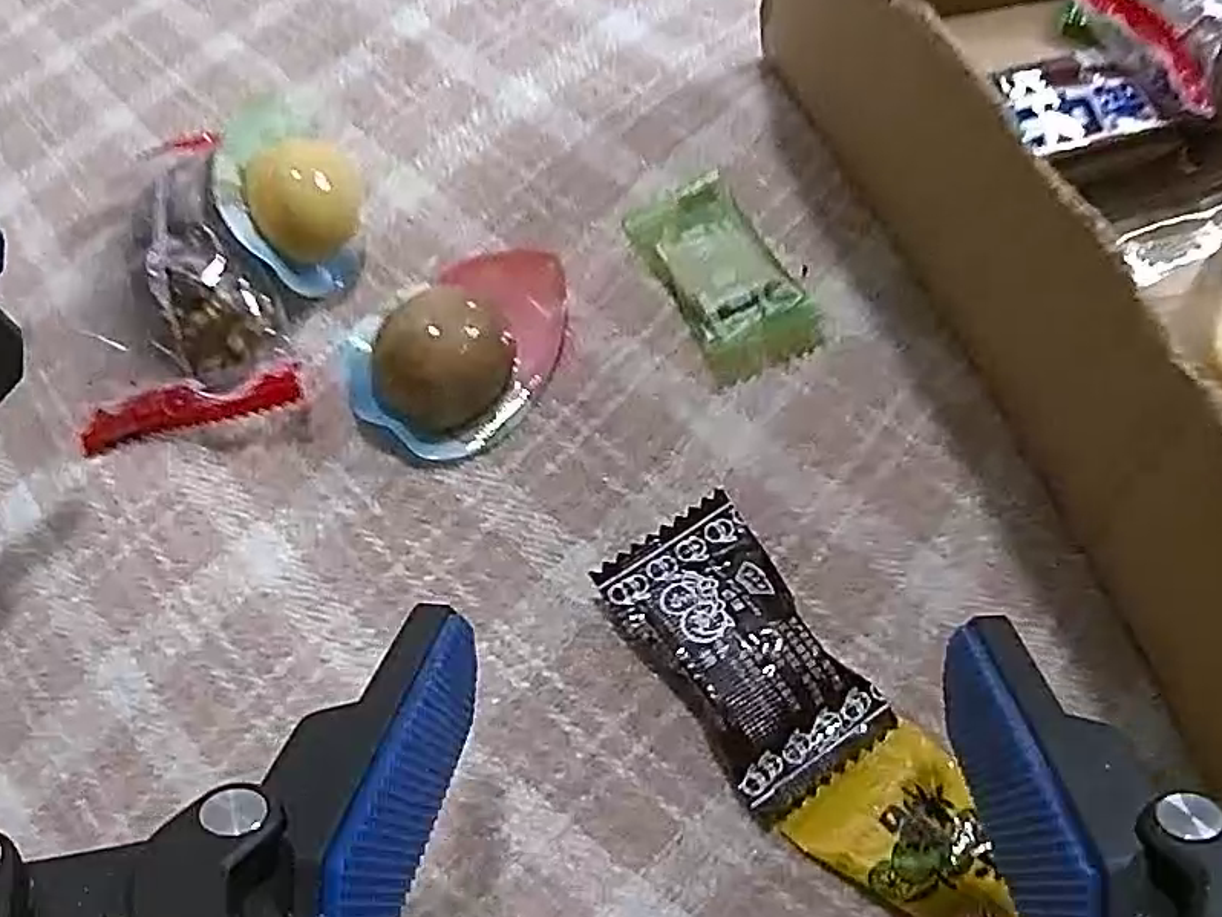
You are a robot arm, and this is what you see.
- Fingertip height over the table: 2.9 cm
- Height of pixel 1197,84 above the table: 4.2 cm
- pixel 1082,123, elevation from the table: 3.0 cm
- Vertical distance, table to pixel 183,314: 1.7 cm
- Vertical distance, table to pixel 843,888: 0.0 cm
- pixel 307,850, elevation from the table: 7.5 cm
